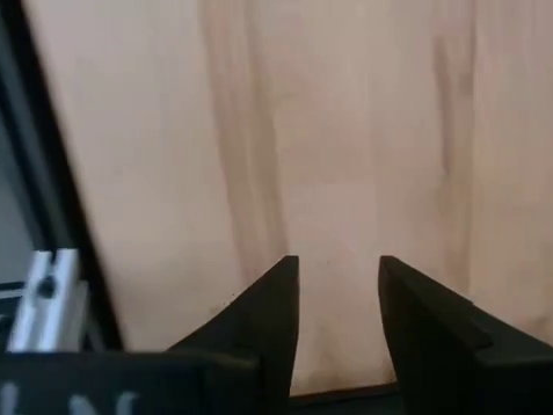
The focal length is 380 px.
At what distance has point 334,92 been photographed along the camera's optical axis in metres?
0.173

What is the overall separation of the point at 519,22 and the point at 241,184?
14.9 centimetres

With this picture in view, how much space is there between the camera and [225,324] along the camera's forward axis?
0.215ft

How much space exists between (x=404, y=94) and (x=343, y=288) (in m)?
0.104

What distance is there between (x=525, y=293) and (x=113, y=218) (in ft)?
0.744

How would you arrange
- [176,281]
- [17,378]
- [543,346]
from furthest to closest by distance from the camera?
[176,281], [543,346], [17,378]

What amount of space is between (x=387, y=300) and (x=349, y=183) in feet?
0.314

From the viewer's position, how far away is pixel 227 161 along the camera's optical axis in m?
0.185

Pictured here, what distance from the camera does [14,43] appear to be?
0.569 ft

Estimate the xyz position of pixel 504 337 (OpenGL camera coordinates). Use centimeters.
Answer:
(3.8, -2.1, -5.9)

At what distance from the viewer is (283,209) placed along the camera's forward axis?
0.191 m

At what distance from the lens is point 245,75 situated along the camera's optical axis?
0.173 metres

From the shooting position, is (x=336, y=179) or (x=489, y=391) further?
(x=336, y=179)

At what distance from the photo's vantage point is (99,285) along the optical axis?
207mm

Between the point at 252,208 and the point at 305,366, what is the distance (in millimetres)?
101

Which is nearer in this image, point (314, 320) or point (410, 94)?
point (410, 94)

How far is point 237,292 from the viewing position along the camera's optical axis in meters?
0.205

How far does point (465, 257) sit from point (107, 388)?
19.8cm

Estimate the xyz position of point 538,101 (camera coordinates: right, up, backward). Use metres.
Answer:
(0.126, 0.051, -0.171)

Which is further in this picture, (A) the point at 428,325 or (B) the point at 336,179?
(B) the point at 336,179

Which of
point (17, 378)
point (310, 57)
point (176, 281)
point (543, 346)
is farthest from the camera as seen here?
point (176, 281)

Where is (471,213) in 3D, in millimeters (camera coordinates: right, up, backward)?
(102, -3, -188)

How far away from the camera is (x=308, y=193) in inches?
7.42
